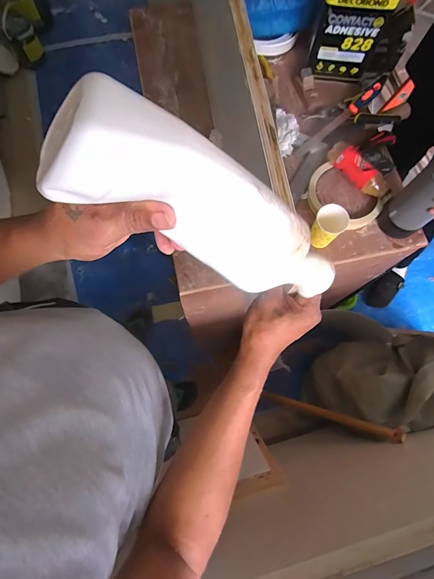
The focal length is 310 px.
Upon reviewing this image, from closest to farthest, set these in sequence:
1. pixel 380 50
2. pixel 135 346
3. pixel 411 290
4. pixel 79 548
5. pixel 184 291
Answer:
pixel 79 548 → pixel 135 346 → pixel 184 291 → pixel 380 50 → pixel 411 290

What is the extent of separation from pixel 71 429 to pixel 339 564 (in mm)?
451

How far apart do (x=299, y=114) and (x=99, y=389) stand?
2.824 feet

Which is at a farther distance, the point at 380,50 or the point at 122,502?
the point at 380,50

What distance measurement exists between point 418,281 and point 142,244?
1.407 metres

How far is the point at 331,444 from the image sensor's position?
3.233 feet

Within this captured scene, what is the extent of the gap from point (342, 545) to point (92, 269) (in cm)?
147.8

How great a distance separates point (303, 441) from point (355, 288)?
58.1cm

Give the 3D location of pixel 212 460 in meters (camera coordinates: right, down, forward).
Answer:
(-0.004, 0.186, 0.338)

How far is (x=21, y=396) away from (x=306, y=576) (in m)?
0.470

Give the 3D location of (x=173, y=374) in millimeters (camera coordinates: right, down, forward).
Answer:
(-196, 382, 1405)

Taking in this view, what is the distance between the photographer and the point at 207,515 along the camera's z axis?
0.329m

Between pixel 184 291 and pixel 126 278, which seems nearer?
pixel 184 291

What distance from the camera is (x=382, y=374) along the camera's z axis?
0.913 metres

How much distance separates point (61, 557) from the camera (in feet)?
0.586

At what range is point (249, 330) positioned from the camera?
0.359 meters

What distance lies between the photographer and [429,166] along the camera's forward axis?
22.76 inches

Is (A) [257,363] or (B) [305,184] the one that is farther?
(B) [305,184]

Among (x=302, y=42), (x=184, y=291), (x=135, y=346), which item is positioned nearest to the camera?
(x=135, y=346)

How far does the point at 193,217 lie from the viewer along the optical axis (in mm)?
229

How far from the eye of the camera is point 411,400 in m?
0.825

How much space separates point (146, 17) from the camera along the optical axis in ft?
3.032

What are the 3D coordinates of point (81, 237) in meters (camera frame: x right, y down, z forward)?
(-0.102, -0.039, 0.234)
